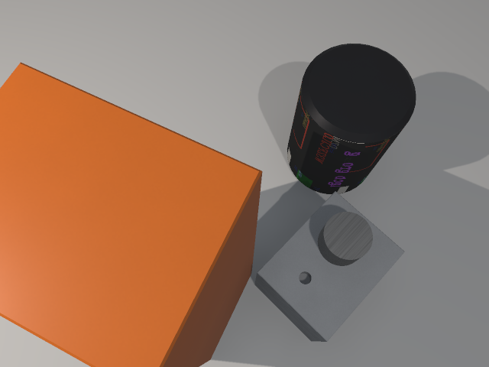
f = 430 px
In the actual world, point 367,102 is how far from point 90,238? ~20 cm.
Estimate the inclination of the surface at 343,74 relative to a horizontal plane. ~0°.
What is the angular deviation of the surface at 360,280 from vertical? ~90°.
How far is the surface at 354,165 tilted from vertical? ~0°.
